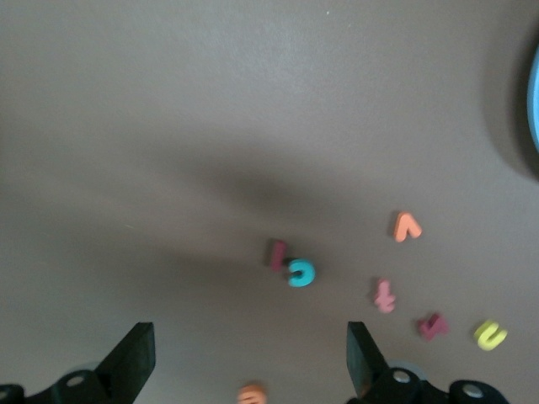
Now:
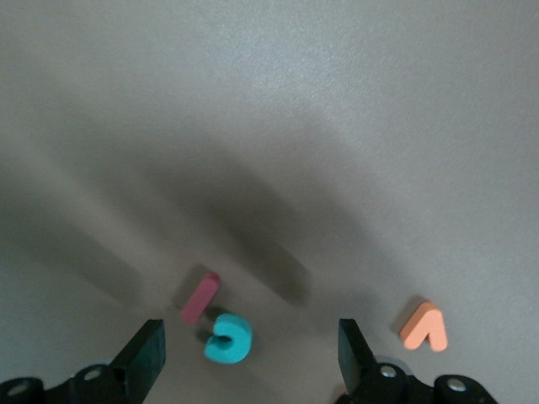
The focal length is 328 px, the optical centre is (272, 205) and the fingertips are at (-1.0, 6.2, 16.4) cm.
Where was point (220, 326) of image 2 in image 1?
[293, 266]
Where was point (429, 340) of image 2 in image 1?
[409, 232]
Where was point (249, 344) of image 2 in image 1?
[314, 272]
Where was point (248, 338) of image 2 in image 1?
[310, 267]
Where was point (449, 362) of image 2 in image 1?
[425, 241]
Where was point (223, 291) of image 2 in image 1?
[288, 247]
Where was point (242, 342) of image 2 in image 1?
[309, 272]
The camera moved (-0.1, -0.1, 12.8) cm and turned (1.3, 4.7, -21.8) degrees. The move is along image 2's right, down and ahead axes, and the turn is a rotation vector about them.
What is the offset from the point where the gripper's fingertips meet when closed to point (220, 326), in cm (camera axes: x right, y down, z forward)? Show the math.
Same point in image 1: (293, 266)
Lens distortion: small
With the camera's turn undone = (293, 266) rotated by (-1.3, -4.7, 21.8) degrees = (241, 272)
Shift in y = 272 − 326 = -54 px
Pixels from centre = 272 − 205 = 67 px
Depth = (focal length × move down − pixels from centre × move ahead) ÷ shift = (328 × (-0.1) − 67 × 12.8) ÷ (-54) = (-32.8 − 857.6) ÷ (-54) = -890.4 ÷ (-54) = 16.5 cm
Right of the camera = (x − centre x) × depth ÷ focal length = (220 − 272) × 16.5 ÷ 328 = -2.6 cm
Down from the camera = (y − centre y) × depth ÷ focal length = (326 − 205) × 16.5 ÷ 328 = 6.1 cm
From the fingertips = (right, down, depth) − fingertips = (-2.6, 6.1, 16.5) − (-1.0, 6.2, 16.4) = (-1.6, -0.1, 0.1) cm
If I closed now, would that point be between the fingertips? yes
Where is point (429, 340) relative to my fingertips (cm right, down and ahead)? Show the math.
Same point in image 1: (409, 232)
Lens distortion: small
With the camera's turn undone = (409, 232) rotated by (-1.3, -4.7, 21.8) degrees = (359, 281)
Shift in x = 359 − 429 = -70 px
Pixels from centre = 359 − 272 = 87 px
Depth = (focal length × move right − pixels from centre × move ahead) ÷ shift = (328 × (-0.1) − 87 × 12.8) ÷ (-70) = (-32.8 − 1113.6) ÷ (-70) = -1146.4 ÷ (-70) = 16.4 cm
Right of the camera = (x − centre x) × depth ÷ focal length = (429 − 272) × 16.4 ÷ 328 = 7.8 cm
Down from the camera = (y − centre y) × depth ÷ focal length = (340 − 205) × 16.4 ÷ 328 = 6.8 cm
From the fingertips = (right, down, depth) − fingertips = (7.8, 6.8, 16.4) − (-1.0, 6.2, 16.4) = (8.8, 0.6, 0.0) cm
If I closed now, would that point be between the fingertips? no
